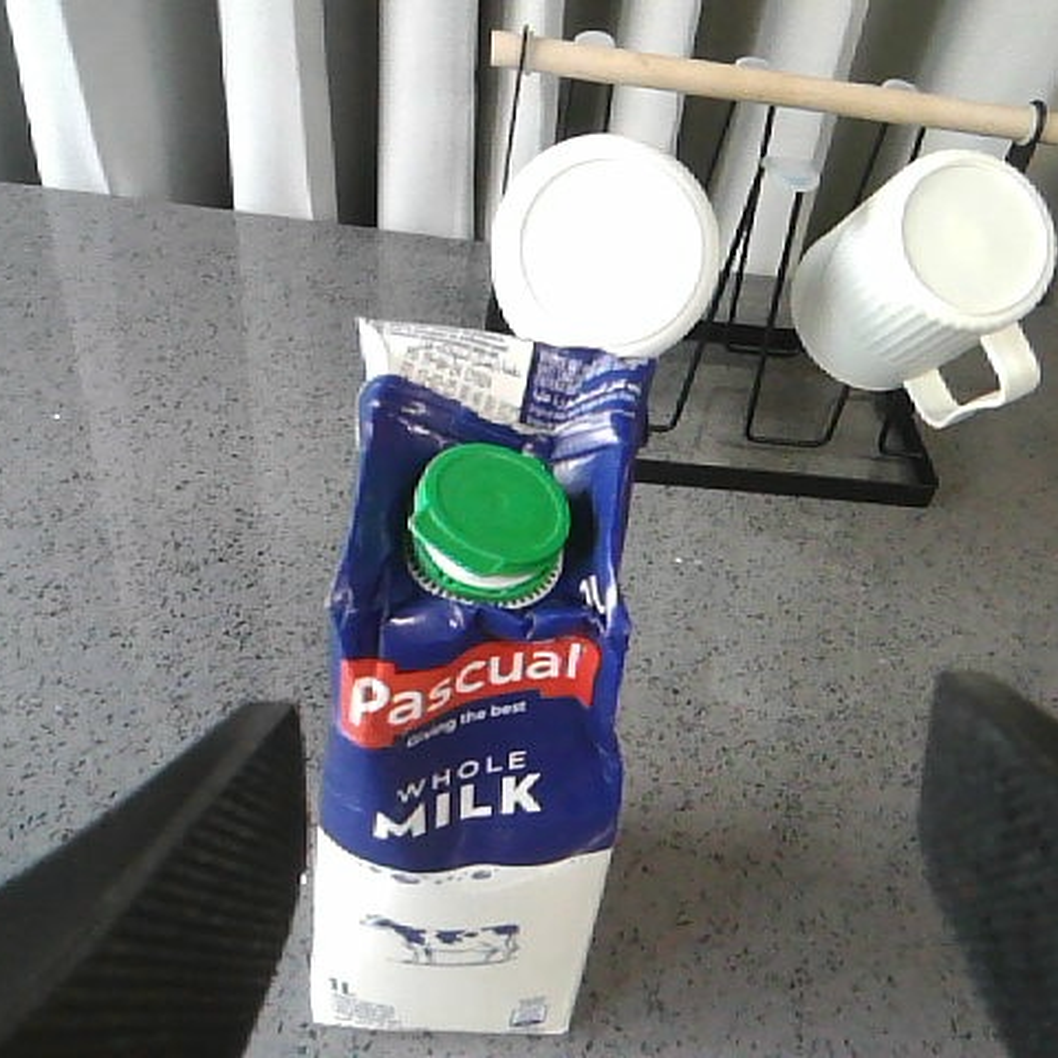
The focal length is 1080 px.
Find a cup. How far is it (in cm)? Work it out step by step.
Location: (937, 265)
Edge pixels: (847, 382), (1046, 211)
Span in the image = √((1046 - 847)² + (382 - 211)²) = 262 px
Real span ≈ 11.1 cm
Depth = focal length · real span / span in the image = 1080 · 11.1 / 262 = 45.8 cm
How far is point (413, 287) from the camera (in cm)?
60.3
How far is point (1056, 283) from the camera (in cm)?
73.7
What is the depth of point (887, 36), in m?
0.617
